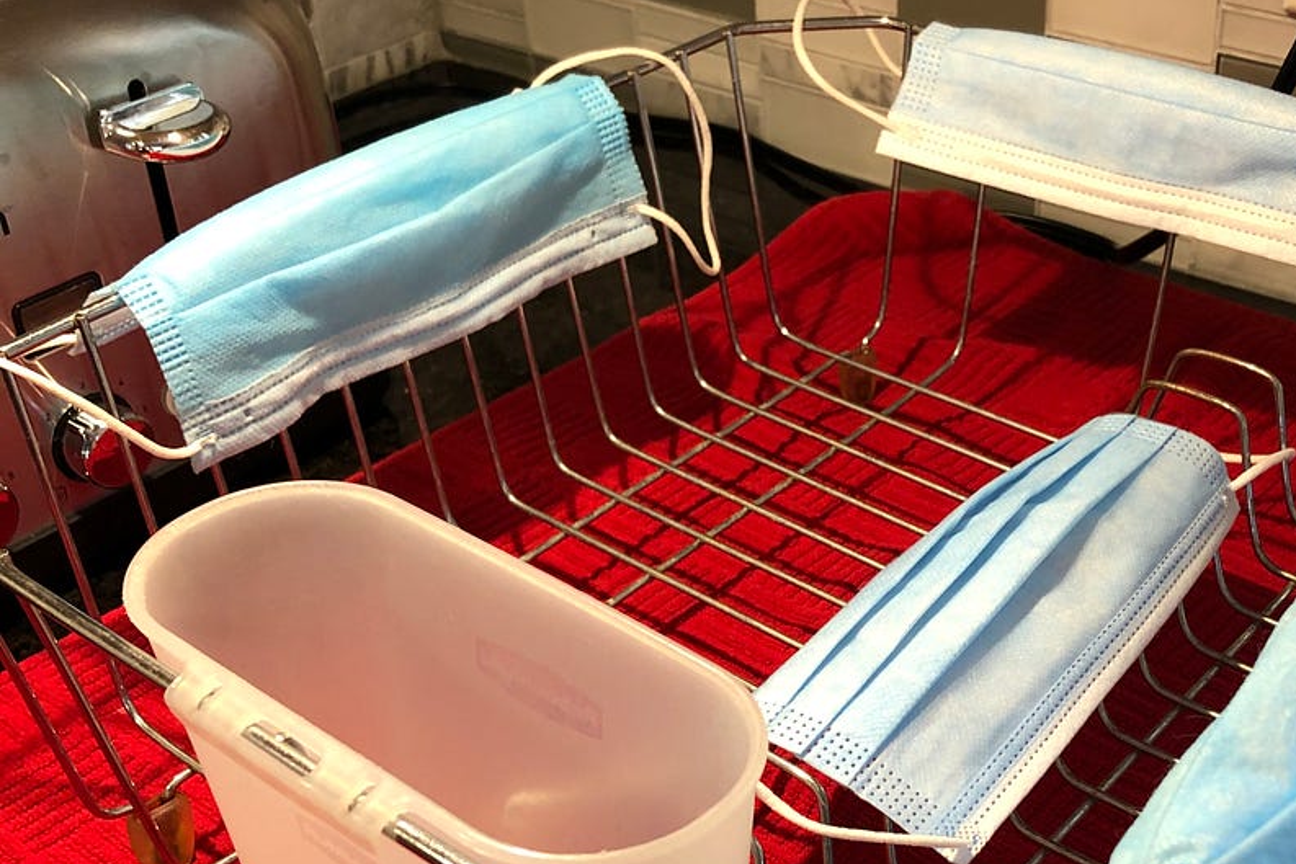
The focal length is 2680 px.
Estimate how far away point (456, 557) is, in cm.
67.5
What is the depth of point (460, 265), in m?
0.769
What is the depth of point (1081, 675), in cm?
69.7
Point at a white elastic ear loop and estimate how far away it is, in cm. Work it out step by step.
Location: (698, 131)
Edge pixels: (610, 48), (719, 270)
Apparent span = sqrt((719 - 610)**2 + (270 - 48)**2) = 247 px
Actual span ~ 7.4 cm
Depth = focal length * actual span / apparent span = 2680 * 7.4 / 247 = 80.3 cm
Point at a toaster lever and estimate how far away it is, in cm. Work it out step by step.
Location: (162, 124)
Edge pixels: (93, 128), (231, 123)
Apparent span = sqrt((231 - 93)**2 + (128 - 123)**2) = 138 px
Actual span ~ 3.9 cm
Depth = focal length * actual span / apparent span = 2680 * 3.9 / 138 = 75.7 cm
